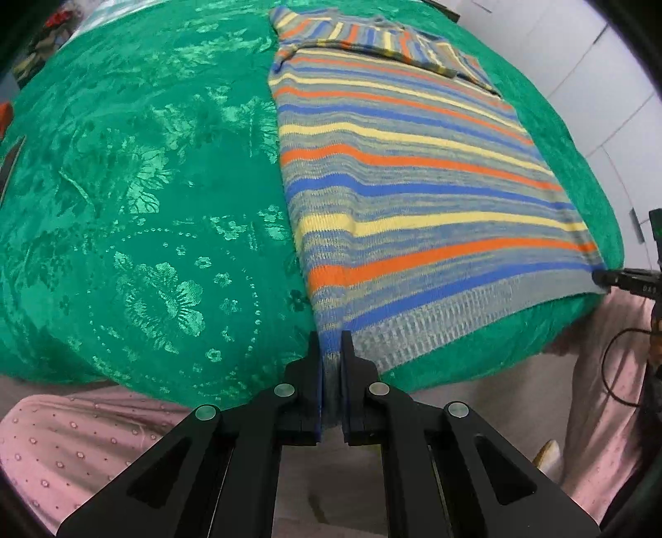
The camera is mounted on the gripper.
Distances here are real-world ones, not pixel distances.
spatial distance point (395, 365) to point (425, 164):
15 cm
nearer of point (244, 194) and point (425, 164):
point (244, 194)
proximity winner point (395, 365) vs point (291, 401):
point (291, 401)
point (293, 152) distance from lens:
15 cm
